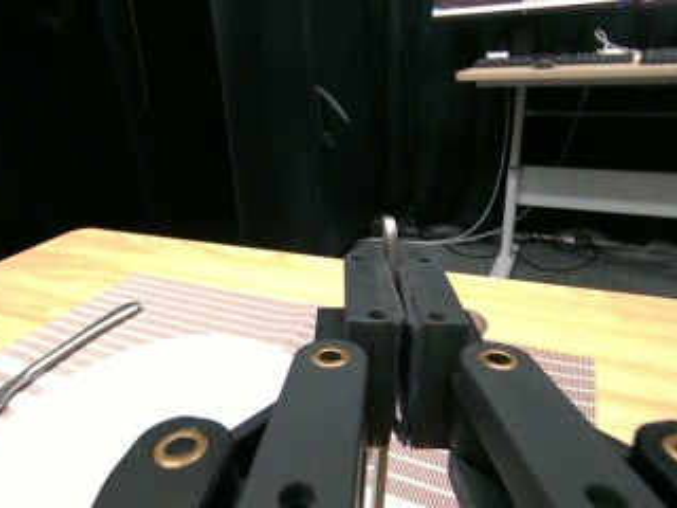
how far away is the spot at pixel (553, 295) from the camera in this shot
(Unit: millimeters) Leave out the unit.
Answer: 395
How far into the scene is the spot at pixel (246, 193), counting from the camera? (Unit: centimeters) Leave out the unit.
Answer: 152.7
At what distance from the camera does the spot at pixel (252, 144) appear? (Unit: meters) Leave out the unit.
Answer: 1.505
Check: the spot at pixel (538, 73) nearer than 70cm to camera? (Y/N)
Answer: N
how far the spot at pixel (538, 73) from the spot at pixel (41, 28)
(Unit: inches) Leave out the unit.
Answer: 50.8
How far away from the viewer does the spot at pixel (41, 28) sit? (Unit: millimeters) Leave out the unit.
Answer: 1206
